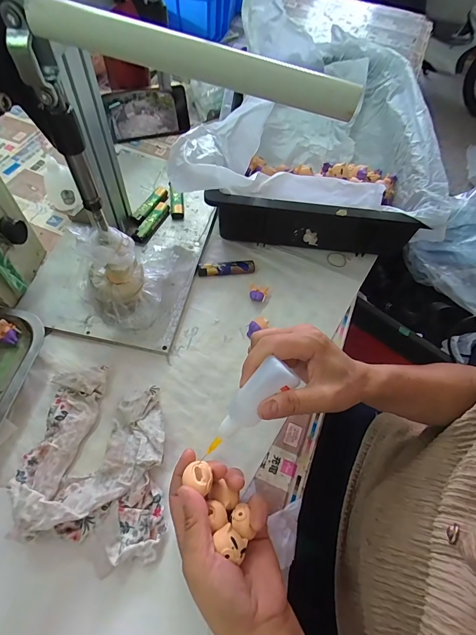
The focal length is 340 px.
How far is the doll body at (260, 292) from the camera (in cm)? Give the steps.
Opposite edges: (249, 293), (269, 293)
Actual span ≈ 2.7 cm
Span in the image = 269 - 249 = 20 px
Distance = focal length · actual span / span in the image = 340 · 2.7 / 20 = 45.9 cm
